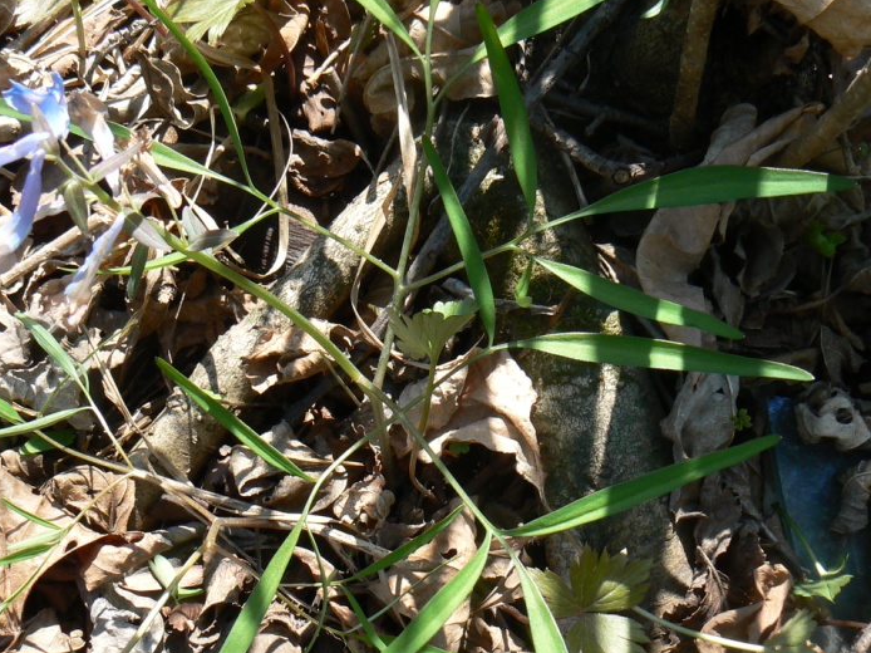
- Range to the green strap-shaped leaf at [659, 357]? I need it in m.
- Maybe 0.187 meters.
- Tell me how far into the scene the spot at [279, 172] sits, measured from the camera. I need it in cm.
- Roughly 25.7 centimeters.
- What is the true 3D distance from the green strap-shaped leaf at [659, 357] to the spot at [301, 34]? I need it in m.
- About 0.126 meters apart.
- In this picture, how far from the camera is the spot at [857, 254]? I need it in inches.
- The spot at [857, 254] sits about 9.5 inches away.
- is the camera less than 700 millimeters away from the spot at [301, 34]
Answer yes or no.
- yes
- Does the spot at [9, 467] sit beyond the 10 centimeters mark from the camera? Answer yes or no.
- yes
